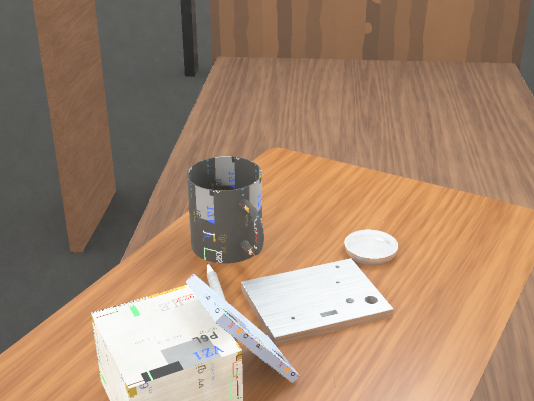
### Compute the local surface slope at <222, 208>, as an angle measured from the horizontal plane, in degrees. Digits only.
90

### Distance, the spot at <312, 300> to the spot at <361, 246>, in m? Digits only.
0.137

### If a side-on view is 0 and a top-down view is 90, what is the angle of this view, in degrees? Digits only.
30

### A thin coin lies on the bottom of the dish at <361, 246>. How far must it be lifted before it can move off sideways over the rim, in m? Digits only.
0.010

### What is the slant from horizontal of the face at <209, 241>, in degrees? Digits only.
90

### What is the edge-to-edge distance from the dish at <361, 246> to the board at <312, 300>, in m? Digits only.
0.007

